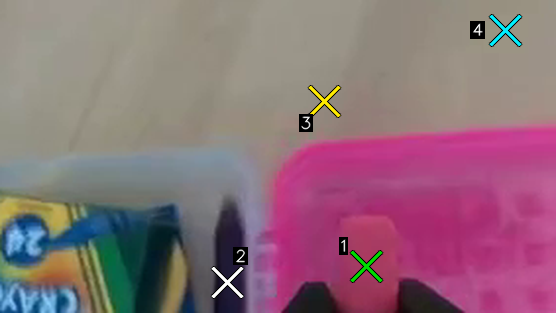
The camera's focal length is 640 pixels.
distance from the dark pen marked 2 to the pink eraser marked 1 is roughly 5 in
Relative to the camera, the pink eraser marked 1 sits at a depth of 4 in.
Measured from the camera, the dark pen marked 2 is 9 in away.
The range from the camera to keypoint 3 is 10 in.
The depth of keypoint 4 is 10 in.
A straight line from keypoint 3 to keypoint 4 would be 3 in long.
